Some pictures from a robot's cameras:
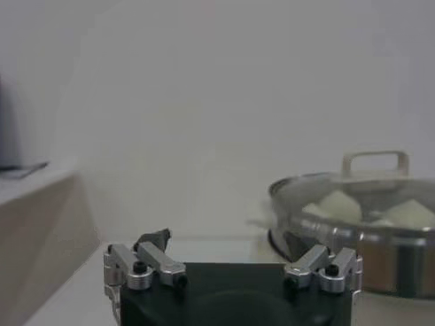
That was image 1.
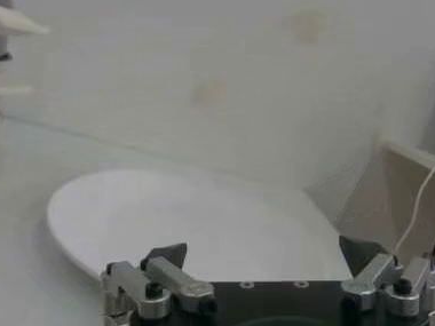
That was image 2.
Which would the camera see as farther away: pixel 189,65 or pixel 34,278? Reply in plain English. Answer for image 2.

Of pixel 189,65 and pixel 34,278, the camera is farther from pixel 189,65.

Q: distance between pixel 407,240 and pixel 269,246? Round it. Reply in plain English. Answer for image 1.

In the real scene, pixel 407,240 and pixel 269,246 are separated by 19 cm, point to point.

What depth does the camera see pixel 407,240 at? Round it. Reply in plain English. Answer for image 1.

Pixel 407,240 is at a depth of 29 cm.

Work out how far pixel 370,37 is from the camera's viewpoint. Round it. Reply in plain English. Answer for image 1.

By my estimate, pixel 370,37 is 70 cm from the camera.

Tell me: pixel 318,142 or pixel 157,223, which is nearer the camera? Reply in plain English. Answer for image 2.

Between pixel 318,142 and pixel 157,223, the lens is nearest to pixel 157,223.

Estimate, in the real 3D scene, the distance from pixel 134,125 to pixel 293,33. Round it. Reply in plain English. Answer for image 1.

The direct distance between pixel 134,125 and pixel 293,33 works out to 46 cm.

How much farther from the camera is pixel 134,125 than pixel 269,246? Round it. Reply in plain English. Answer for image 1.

Taking pixel 269,246 as the reference, pixel 134,125 is farther away by 33 cm.

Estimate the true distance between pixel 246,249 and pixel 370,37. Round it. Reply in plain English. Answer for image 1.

In the real scene, pixel 246,249 and pixel 370,37 are separated by 60 cm, point to point.

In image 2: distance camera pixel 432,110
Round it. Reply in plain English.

The camera is separated from pixel 432,110 by 80 cm.

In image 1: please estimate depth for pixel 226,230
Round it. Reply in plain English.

From the lens, pixel 226,230 is about 79 cm away.

